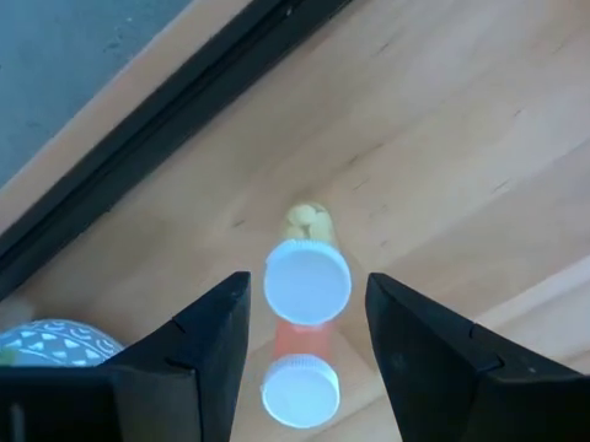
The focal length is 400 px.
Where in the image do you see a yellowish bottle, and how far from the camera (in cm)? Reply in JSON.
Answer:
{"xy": [306, 276], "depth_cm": 11.5}

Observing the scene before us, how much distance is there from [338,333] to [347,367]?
0.020 metres

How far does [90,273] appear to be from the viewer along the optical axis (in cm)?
17.7

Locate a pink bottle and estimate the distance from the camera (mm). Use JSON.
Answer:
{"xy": [300, 367], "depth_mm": 127}

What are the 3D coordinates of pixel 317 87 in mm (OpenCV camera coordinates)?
(8, -51, 154)

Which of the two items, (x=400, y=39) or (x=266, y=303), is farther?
(x=266, y=303)

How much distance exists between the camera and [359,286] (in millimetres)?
181

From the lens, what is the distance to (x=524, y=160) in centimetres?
16.4

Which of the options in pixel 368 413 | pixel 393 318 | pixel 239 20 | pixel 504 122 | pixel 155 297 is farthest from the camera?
pixel 368 413

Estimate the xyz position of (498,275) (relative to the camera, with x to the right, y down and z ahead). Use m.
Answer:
(0.089, 0.024, 0.179)

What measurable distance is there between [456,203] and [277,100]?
85mm

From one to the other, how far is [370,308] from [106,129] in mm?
120

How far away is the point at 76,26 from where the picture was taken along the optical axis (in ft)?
2.723

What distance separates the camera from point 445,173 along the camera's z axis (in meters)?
0.165

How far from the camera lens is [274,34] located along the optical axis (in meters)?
0.135

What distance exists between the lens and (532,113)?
0.158m

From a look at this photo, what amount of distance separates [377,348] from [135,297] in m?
0.126

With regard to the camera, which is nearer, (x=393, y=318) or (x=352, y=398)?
(x=393, y=318)

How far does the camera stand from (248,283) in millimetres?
98
